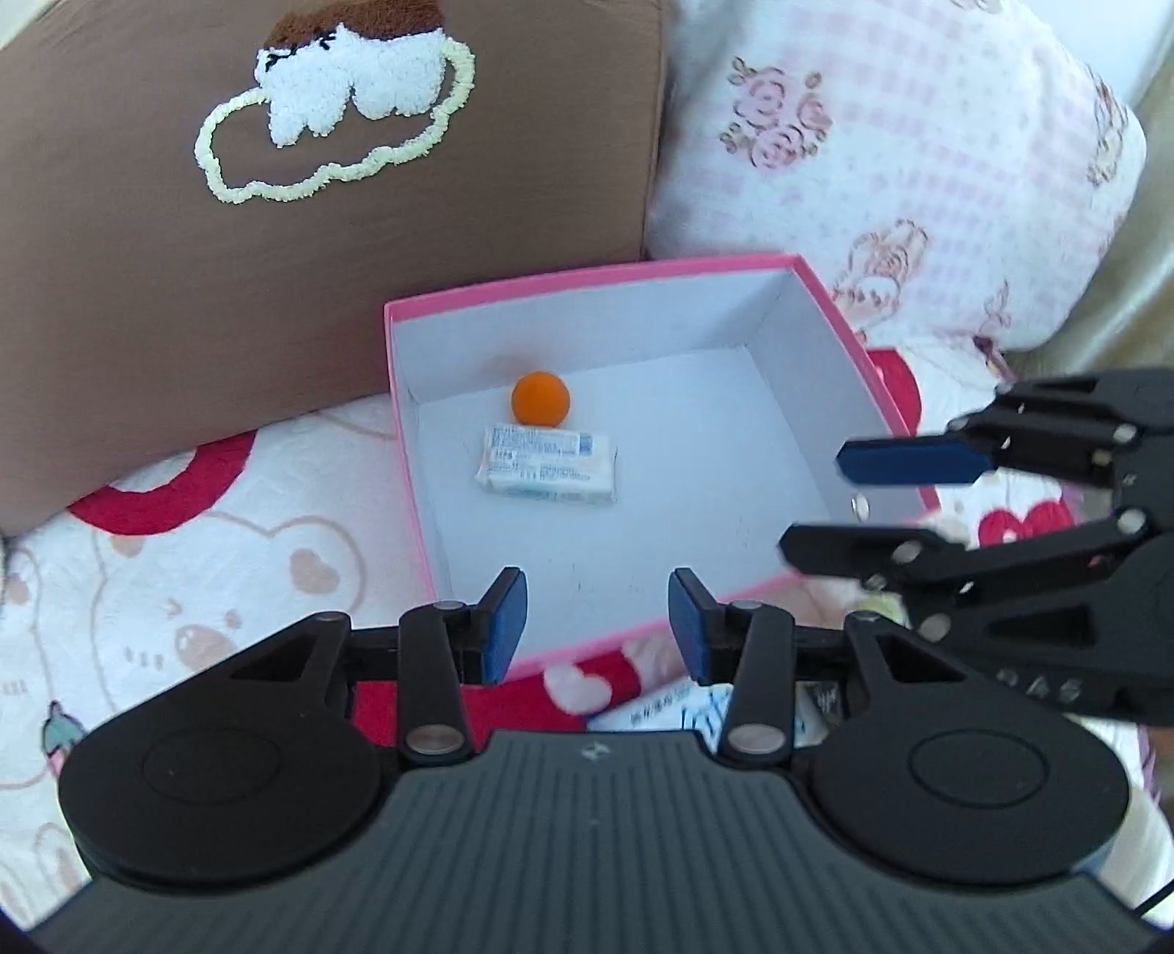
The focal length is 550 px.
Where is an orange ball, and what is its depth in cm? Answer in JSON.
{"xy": [540, 398], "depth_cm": 35.6}
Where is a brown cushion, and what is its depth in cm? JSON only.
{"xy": [165, 316], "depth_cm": 24.2}
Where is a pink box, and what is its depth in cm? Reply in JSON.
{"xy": [727, 382], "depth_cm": 42.9}
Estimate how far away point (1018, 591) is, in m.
0.091
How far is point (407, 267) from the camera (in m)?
0.283
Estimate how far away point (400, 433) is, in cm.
25.2
